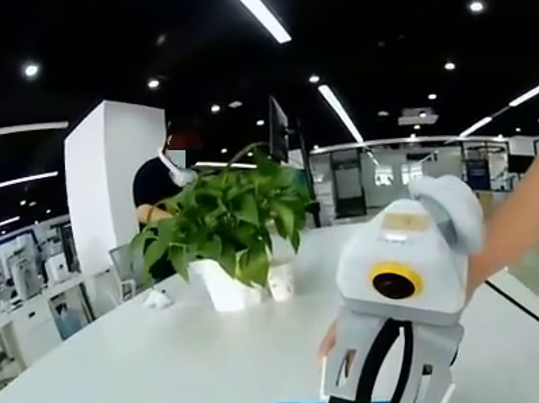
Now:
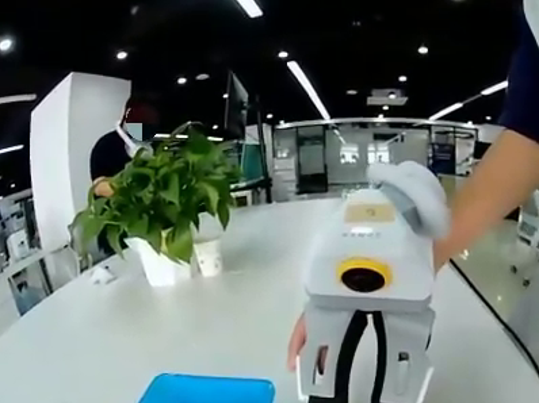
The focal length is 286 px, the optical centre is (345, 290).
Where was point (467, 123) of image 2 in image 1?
[498, 137]
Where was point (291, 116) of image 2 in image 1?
[325, 141]
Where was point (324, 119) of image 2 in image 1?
[357, 142]
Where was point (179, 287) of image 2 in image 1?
[249, 312]
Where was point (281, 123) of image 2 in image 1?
[315, 148]
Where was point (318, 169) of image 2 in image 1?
[356, 193]
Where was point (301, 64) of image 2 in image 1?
[332, 87]
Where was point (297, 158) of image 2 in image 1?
[333, 183]
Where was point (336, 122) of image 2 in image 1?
[369, 144]
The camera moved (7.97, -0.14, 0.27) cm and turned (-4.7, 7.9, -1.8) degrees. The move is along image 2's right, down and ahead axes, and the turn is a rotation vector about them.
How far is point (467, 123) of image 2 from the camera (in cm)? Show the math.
Match in image 1: (498, 137)
Lens distortion: too large to triangulate
Depth by eye ≈ 493.7 cm
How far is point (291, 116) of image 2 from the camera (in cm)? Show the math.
Match in image 1: (325, 141)
Lens distortion: too large to triangulate
Depth by eye ≈ 487.2 cm
